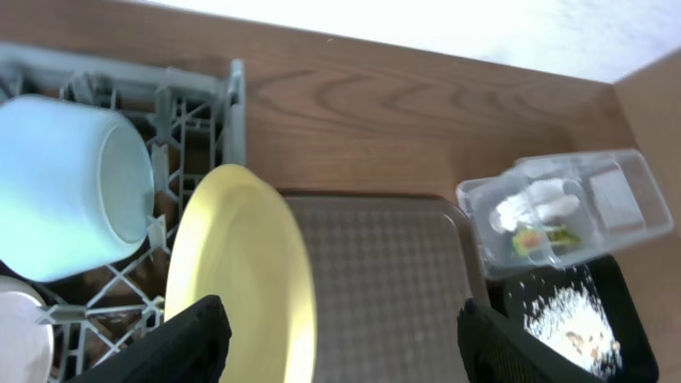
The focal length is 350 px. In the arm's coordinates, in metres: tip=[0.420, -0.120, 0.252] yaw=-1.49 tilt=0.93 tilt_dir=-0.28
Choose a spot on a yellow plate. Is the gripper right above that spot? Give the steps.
Yellow plate: pixel (239, 255)
Where the gripper would land: (236, 324)
Error right in the picture ≈ -0.004 m
Error up in the picture ≈ 0.045 m
Picture right, in the arm's axes = (cos(yaw), sin(yaw)) = (cos(-1.49), sin(-1.49)) = (0.081, -0.997)
Picture up, in the arm's axes = (-sin(yaw), cos(yaw)) = (0.997, 0.081)
Move = error right × picture right + error up × picture up = -0.004 × (0.081, -0.997) + 0.045 × (0.997, 0.081) = (0.045, 0.008) m
New position = tip + move = (0.420, -0.120) + (0.045, 0.008) = (0.465, -0.112) m
Distance to move = √(0.045² + 0.008²) = 0.046 m
Lined up (within 0.02 m)? 0.046 ≥ 0.02, so no
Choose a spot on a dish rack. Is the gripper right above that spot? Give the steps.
Dish rack: pixel (183, 105)
Where the gripper would land: (236, 324)
Error right in the picture ≈ -0.064 m
Error up in the picture ≈ 0.201 m
Picture right, in the arm's axes = (cos(yaw), sin(yaw)) = (cos(-1.49), sin(-1.49)) = (0.081, -0.997)
Picture up, in the arm's axes = (-sin(yaw), cos(yaw)) = (0.997, 0.081)
Move = error right × picture right + error up × picture up = -0.064 × (0.081, -0.997) + 0.201 × (0.997, 0.081) = (0.195, 0.080) m
New position = tip + move = (0.420, -0.120) + (0.195, 0.080) = (0.615, -0.040) m
Distance to move = √(0.195² + 0.080²) = 0.211 m
Lined up (within 0.02 m)? 0.211 ≥ 0.02, so no
